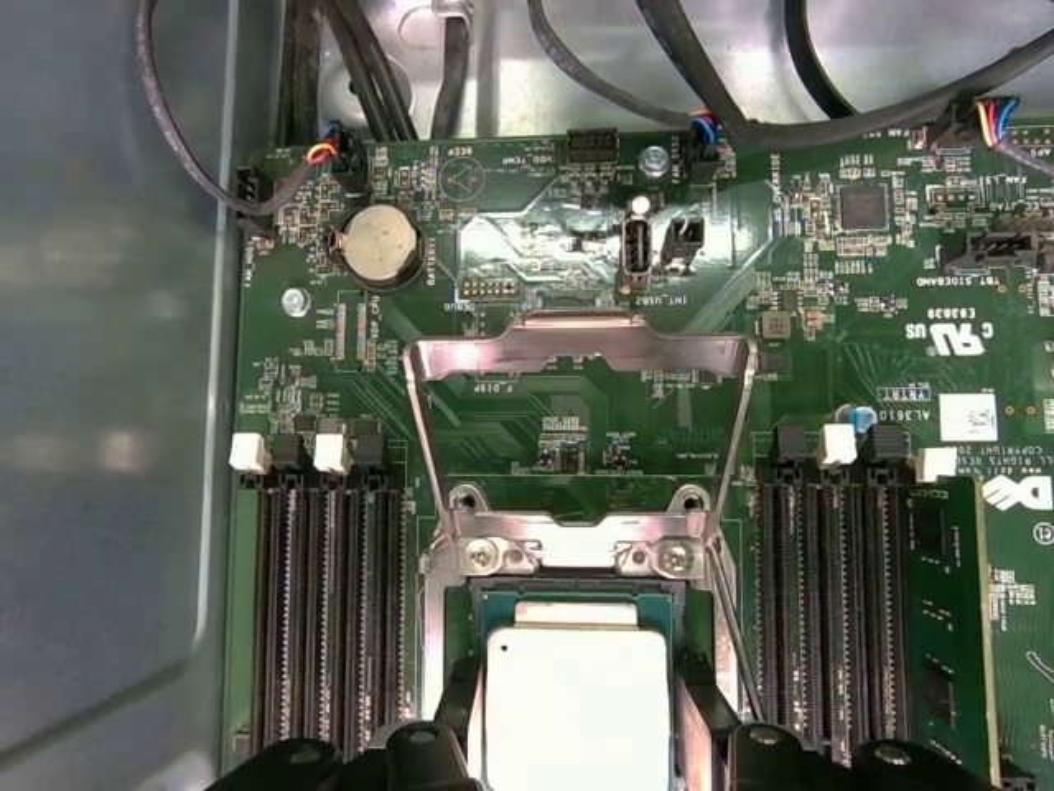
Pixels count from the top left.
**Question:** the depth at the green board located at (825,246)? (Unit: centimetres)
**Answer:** Approximately 16.3 centimetres.

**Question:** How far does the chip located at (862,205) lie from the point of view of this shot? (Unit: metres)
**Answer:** 0.163 metres or so.

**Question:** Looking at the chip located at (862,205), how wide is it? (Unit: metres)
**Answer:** That'd be about 0.011 metres.

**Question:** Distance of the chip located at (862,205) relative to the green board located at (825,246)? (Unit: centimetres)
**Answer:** Best guess: 1.4 centimetres.

